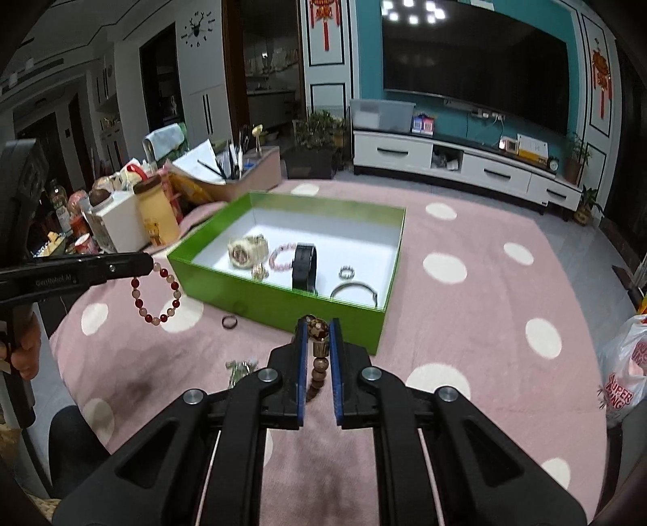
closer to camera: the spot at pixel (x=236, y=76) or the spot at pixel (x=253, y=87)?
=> The spot at pixel (x=236, y=76)
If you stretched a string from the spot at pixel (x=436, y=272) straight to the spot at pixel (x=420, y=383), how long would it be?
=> 17.9 cm
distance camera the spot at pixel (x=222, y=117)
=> 228.8 cm
